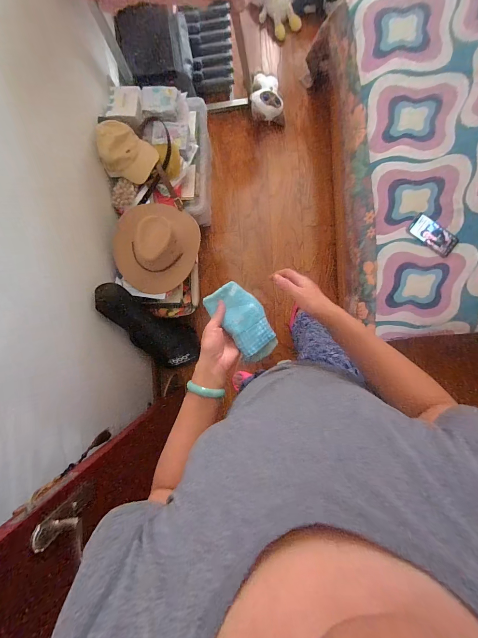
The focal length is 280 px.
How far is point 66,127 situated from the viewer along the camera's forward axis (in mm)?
882

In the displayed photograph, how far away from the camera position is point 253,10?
136.2 centimetres

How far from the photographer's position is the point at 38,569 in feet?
1.70

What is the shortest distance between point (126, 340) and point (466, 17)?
1.61 m

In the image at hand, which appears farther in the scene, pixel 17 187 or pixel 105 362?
pixel 105 362

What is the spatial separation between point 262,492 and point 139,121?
4.343 feet

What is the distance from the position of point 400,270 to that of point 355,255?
17.3cm

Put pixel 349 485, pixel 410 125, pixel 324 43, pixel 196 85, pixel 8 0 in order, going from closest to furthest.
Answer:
pixel 349 485, pixel 8 0, pixel 410 125, pixel 324 43, pixel 196 85

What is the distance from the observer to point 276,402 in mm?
362

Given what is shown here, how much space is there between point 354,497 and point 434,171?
108.8 cm

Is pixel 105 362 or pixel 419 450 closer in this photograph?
pixel 419 450

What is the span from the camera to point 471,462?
0.689ft

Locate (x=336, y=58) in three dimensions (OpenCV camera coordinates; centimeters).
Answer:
(37.4, -99.7, 105.9)

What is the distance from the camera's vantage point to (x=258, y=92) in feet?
4.31

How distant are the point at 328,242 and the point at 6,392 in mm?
1360

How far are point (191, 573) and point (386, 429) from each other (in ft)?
0.64

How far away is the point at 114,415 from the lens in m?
1.00

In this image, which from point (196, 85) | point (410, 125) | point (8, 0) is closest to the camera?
point (8, 0)

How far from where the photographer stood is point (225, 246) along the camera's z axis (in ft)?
4.75

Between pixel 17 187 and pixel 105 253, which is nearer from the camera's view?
pixel 17 187

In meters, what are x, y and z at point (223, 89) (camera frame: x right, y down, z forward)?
(-0.076, -1.142, 1.376)

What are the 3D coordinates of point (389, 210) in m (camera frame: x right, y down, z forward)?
(0.506, -0.365, 0.928)

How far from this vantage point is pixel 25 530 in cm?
51.7
